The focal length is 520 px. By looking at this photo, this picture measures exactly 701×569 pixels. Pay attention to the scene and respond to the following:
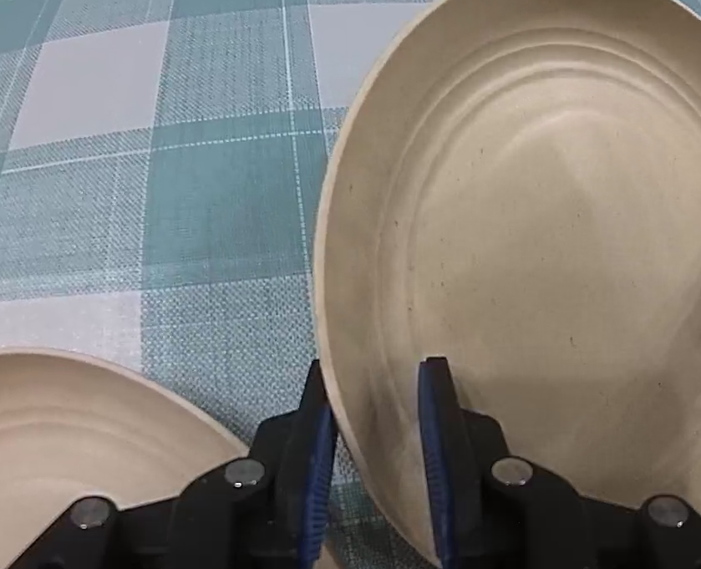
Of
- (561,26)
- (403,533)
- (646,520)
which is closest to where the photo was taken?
(646,520)

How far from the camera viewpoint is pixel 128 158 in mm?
195

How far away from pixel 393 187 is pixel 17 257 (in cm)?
15.2

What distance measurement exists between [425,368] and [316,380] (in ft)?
0.085

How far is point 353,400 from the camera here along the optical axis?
112 mm

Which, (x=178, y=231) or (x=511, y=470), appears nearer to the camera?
(x=511, y=470)

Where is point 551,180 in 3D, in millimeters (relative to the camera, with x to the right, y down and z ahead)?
(63, -32, 150)

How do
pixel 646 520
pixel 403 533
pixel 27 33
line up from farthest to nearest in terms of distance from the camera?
pixel 27 33 > pixel 403 533 > pixel 646 520

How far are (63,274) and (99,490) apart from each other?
0.266 feet

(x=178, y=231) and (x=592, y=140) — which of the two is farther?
(x=178, y=231)

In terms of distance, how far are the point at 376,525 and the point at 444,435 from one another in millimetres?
76

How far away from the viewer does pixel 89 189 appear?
0.189m

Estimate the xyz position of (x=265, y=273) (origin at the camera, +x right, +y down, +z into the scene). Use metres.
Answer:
(-0.030, -0.004, 0.179)

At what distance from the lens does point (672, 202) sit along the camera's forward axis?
0.508 feet

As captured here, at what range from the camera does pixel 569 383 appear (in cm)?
14.4

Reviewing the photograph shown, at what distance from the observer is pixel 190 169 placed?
7.66 inches

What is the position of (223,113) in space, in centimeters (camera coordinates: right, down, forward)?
(-5.5, -7.2, 20.6)

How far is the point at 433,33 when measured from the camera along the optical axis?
123mm

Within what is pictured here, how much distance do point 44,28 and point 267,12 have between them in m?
0.134

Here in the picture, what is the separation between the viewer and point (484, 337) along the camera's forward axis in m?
0.141

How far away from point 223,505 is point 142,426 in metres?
0.081

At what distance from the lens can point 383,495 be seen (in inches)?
4.47

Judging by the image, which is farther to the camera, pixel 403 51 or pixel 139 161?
pixel 139 161
